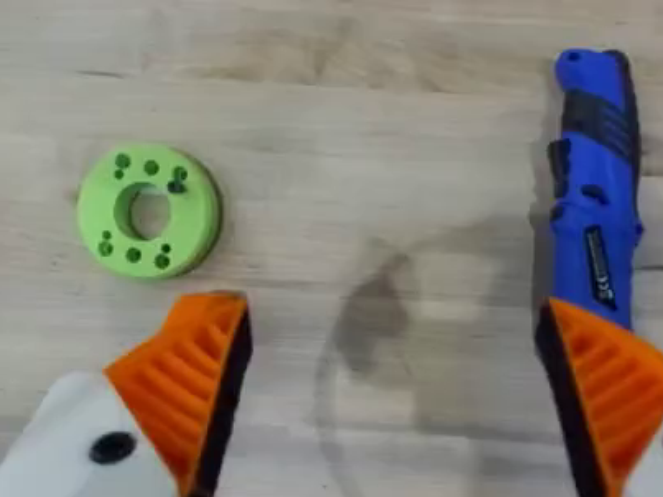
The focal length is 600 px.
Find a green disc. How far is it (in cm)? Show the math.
Pixel: (139, 167)
Endpoints: (78, 210), (219, 210)
Size in pixels = 219 - 78 = 141 px
Physical size ≈ 9.1 cm
Distance from the camera = focal length × physical size / size in pixels = 600 × 9.1 / 141 = 38.7 cm
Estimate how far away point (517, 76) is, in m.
0.39
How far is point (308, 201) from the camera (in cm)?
40.2
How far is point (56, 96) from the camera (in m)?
0.41
